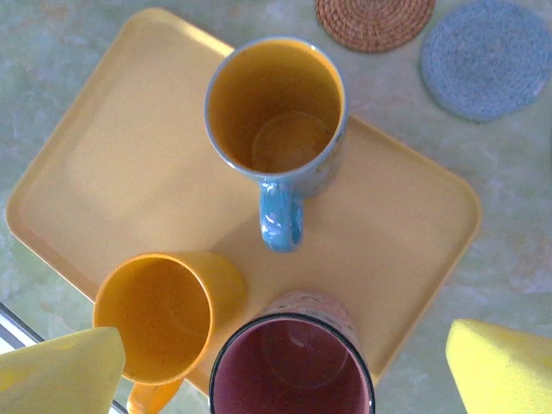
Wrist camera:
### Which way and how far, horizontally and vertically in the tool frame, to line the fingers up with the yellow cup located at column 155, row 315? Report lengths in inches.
The sideways and vertical offset from the gripper's axis to the yellow cup located at column 155, row 315 is 4.1 in left and 4.9 in down.

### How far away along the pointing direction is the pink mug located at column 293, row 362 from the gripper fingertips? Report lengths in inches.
Ignoring sideways offset, the pink mug located at column 293, row 362 is ahead of the fingertips along the approach axis by 5.0 in.

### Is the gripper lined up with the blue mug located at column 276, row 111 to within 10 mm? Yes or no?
No

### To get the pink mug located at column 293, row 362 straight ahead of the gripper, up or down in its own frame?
To aim directly at the pink mug located at column 293, row 362, the end effector must shift, in its own frame, down.

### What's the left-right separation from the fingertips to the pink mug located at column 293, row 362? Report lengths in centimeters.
To be in line with the pink mug located at column 293, row 362, the fingertips should slide 1.1 cm right.

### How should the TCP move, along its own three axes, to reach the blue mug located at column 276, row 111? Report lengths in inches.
The fingertips will meet the blue mug located at column 276, row 111 after a gripper-frame move of 0.1 in left, 1.0 in up and 9.1 in forward.

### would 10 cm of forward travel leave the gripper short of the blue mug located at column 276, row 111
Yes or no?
Yes

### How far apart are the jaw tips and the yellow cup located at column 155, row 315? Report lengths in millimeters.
The distance from the fingertips to the yellow cup located at column 155, row 315 is 216 mm.

